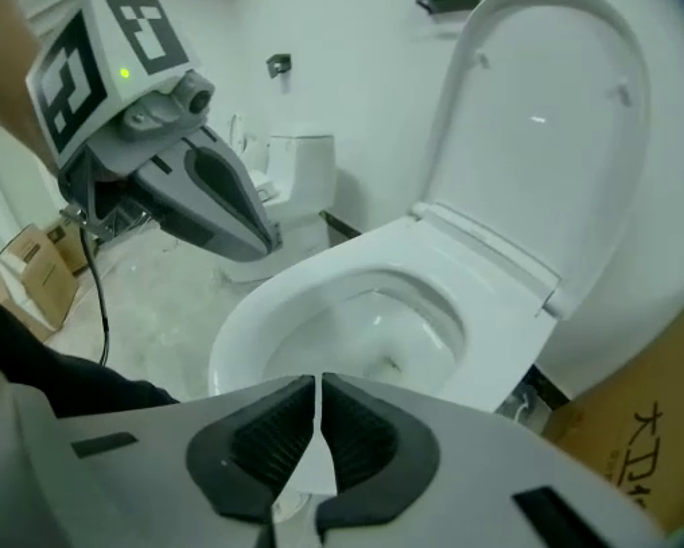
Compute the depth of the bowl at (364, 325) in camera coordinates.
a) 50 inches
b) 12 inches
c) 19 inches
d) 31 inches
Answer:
c) 19 inches
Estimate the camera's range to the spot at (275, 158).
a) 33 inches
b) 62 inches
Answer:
a) 33 inches
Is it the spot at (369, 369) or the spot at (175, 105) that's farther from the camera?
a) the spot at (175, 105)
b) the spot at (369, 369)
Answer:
b) the spot at (369, 369)
